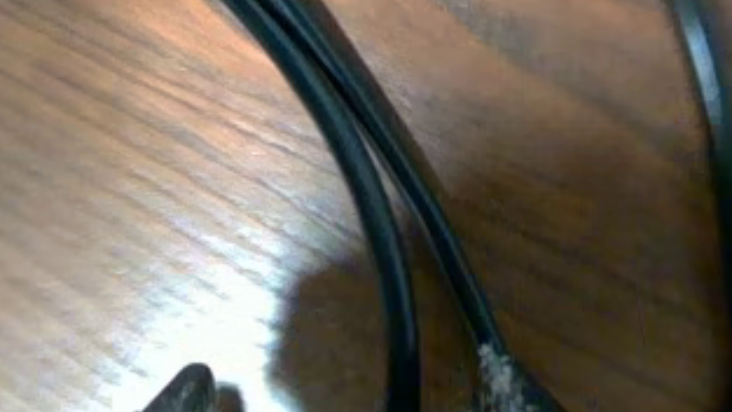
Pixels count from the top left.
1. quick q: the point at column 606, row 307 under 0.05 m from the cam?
no
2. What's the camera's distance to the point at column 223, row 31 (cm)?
11.3 cm
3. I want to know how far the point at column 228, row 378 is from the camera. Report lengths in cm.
11.4 cm
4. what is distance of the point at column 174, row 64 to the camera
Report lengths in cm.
11.4 cm
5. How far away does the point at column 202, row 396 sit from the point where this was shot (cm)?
10.3 cm
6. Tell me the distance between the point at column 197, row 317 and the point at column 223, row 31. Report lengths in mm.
43 mm
